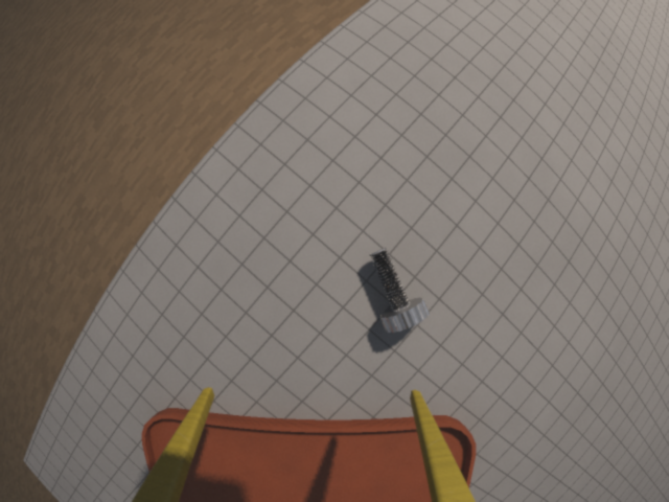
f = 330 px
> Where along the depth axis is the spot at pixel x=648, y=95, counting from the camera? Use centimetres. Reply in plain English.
Maybe 18.0 cm.
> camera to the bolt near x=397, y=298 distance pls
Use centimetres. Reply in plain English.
Its depth is about 16.1 cm.
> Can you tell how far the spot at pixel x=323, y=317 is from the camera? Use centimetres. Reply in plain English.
I'd estimate 17.6 cm.
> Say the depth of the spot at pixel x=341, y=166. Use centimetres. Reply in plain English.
It's roughly 17.8 cm from the lens.
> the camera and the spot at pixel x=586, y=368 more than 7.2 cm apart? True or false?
true
